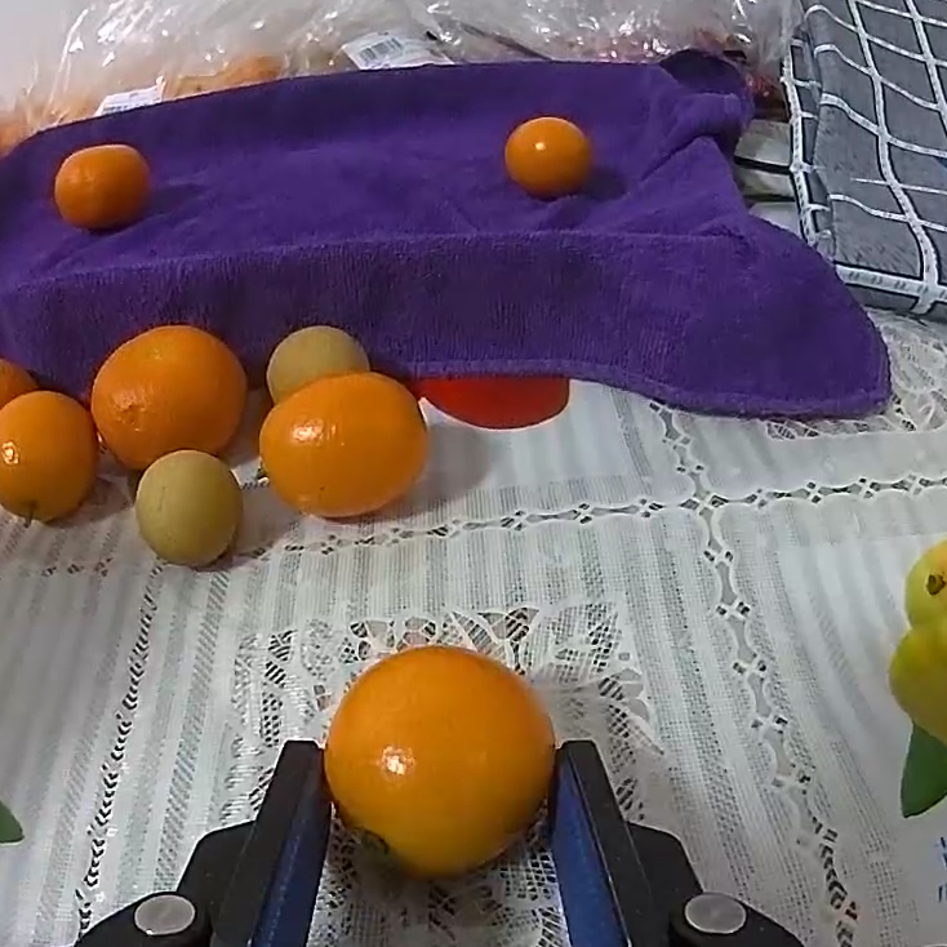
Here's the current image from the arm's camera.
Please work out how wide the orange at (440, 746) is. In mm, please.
32 mm
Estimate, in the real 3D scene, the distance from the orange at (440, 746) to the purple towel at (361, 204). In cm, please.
24.3 cm
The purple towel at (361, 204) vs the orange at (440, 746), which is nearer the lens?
The orange
